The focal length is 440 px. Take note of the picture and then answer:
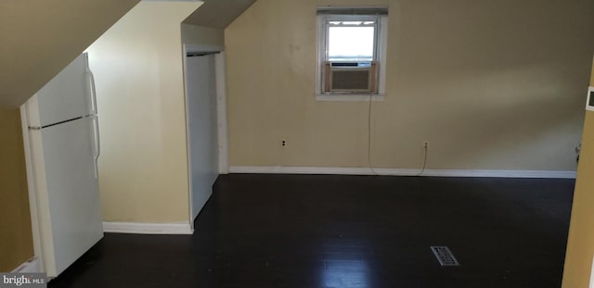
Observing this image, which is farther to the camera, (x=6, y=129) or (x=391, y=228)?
(x=391, y=228)

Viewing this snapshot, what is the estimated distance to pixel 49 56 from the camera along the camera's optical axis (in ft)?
7.66

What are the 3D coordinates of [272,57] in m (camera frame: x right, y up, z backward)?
(-0.30, 1.04, -5.31)

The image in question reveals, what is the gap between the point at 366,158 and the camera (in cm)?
553

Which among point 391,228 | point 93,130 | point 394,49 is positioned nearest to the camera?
point 93,130

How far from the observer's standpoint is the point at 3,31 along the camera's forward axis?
1.83 metres

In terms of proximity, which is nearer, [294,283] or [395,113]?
[294,283]

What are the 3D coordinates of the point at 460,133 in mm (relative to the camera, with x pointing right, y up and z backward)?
(2008, 125, -5379)

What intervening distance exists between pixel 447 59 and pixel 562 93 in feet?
4.69

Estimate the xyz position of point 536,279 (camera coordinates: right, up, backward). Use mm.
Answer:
(1640, -926, -3000)

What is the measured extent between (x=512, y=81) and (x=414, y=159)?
1468 mm

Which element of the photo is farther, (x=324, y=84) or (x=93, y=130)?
(x=324, y=84)

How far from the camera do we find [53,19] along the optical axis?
204cm

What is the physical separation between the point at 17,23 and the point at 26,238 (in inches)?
56.7

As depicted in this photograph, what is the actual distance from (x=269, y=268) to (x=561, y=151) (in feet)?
13.6

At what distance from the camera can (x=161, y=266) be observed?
3.15 meters

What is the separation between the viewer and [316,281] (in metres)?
2.97

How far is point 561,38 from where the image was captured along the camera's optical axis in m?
5.09

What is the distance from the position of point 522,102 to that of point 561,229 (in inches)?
77.2

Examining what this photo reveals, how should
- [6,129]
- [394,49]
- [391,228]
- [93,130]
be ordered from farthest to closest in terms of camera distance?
[394,49], [391,228], [93,130], [6,129]

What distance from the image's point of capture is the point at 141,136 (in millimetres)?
3580

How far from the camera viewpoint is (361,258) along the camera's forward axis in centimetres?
329

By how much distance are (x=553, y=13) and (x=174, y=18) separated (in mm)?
4256
